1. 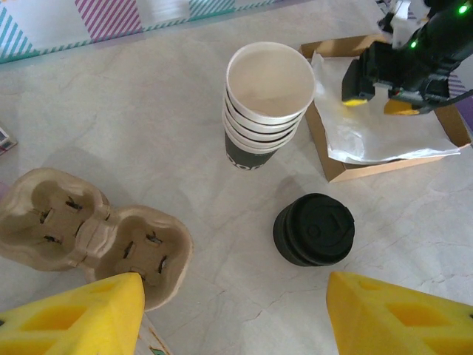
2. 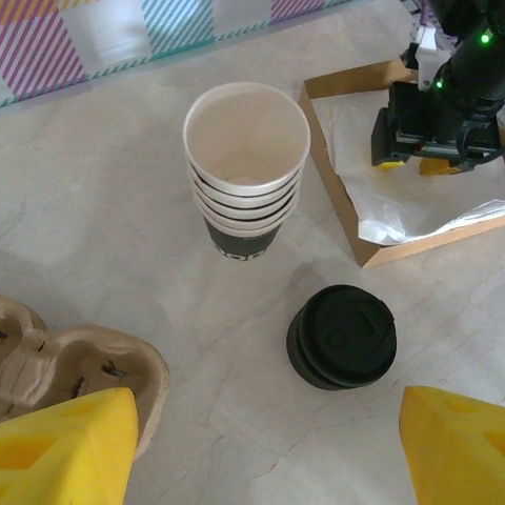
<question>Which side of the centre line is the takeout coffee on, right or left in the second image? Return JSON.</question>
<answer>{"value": "right"}</answer>
